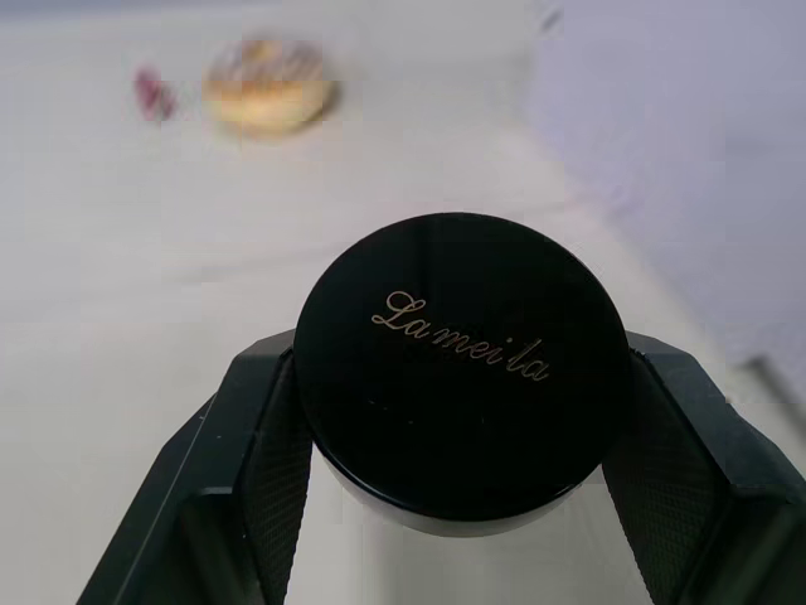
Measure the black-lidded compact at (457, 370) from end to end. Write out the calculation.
True size ~ 4.9 cm
Opposite edges: (327, 460), (594, 277)
Apparent size = sqrt((594 - 327)**2 + (460 - 277)**2) = 324 px
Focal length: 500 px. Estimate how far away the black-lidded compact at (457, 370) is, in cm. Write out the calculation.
Depth = focal length * true size / apparent size = 500 * 4.9 / 324 = 7.6 cm
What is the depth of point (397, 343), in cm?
7.5
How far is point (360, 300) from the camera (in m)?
0.08
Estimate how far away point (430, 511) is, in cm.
6.5
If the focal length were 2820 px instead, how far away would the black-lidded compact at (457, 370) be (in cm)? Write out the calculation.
Depth = focal length * true size / apparent size = 2820 * 4.9 / 324 = 42.6 cm
